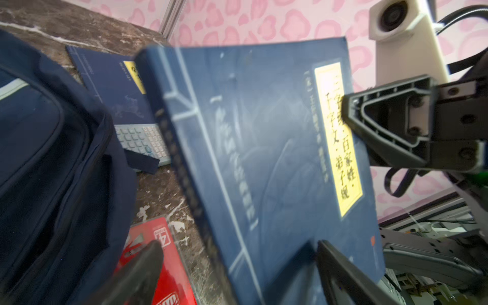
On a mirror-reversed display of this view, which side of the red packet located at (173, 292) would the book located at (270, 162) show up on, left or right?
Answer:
Left
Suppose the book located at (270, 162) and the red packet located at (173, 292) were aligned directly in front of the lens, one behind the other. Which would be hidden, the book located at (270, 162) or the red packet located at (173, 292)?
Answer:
The red packet
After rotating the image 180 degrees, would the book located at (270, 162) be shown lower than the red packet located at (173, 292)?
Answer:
Yes
